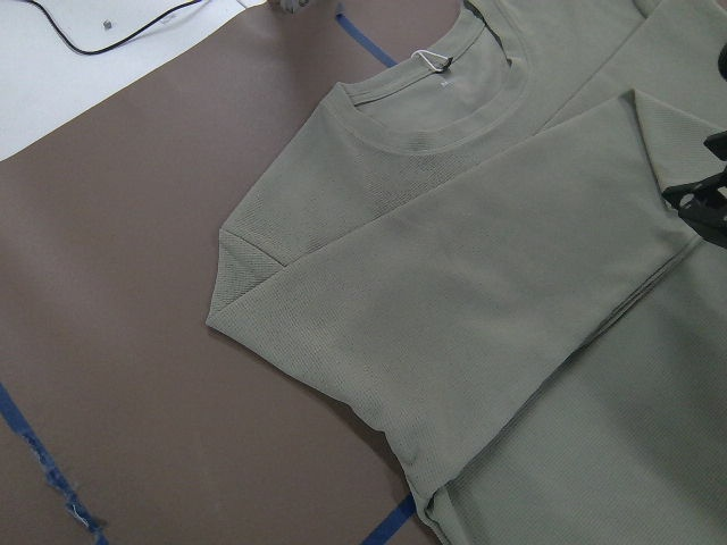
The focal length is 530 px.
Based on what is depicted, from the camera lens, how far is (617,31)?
500mm

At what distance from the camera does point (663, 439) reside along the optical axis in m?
0.347

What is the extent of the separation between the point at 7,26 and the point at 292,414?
23.77 inches

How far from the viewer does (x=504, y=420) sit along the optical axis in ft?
1.135

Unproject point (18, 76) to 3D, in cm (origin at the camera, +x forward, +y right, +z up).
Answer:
(59.1, -38.9, 22.4)

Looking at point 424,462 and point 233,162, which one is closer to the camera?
point 424,462

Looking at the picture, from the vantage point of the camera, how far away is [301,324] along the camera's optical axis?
37.3cm

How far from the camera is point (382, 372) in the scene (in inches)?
14.18

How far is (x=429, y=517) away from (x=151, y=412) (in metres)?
0.190

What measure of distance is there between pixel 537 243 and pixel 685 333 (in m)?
0.120

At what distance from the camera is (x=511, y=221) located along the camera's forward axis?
0.410 metres

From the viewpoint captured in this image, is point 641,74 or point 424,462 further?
point 641,74

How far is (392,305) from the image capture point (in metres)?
0.380

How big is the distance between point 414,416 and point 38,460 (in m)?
0.241

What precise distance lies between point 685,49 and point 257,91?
397 mm

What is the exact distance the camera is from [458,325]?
375 millimetres

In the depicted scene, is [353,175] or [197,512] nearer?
[197,512]

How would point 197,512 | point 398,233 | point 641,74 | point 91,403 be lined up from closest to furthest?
1. point 197,512
2. point 91,403
3. point 398,233
4. point 641,74

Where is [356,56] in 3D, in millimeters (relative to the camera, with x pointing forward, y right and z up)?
(476, -7, 198)

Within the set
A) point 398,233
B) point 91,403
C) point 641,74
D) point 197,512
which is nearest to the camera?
point 197,512

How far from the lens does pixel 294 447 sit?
34.0 cm

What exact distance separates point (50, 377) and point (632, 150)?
47.6 centimetres

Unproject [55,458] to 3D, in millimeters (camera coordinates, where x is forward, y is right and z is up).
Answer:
(334, -196, -116)
